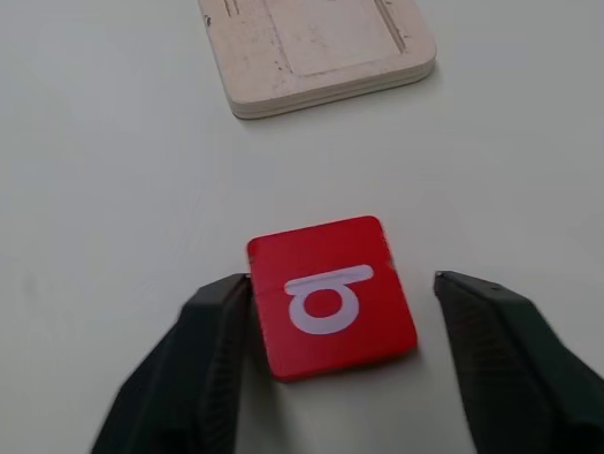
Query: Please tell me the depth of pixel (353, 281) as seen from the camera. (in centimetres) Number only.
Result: 9.8
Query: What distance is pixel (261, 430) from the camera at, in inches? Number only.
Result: 3.7
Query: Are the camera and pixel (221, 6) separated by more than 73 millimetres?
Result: Yes
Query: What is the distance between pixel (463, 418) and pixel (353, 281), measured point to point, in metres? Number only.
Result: 0.038
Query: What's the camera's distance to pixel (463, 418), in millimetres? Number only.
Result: 96
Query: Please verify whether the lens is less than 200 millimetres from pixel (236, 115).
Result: Yes
